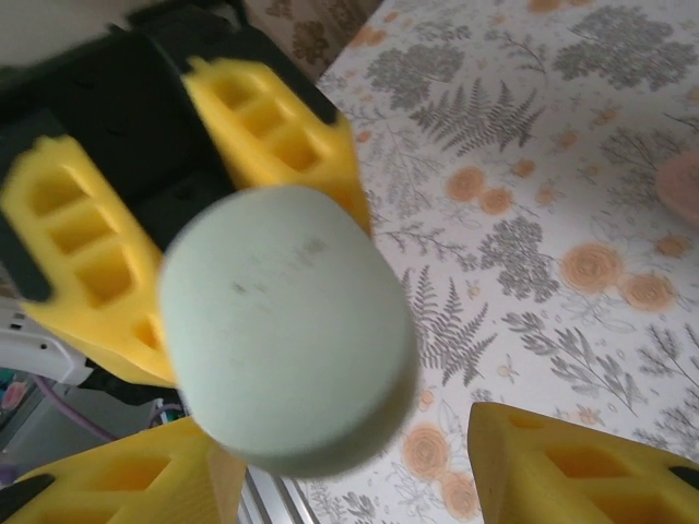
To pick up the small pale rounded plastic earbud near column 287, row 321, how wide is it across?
Probably around 38 millimeters.
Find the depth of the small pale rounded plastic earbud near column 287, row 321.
Somewhere near 65 millimeters.
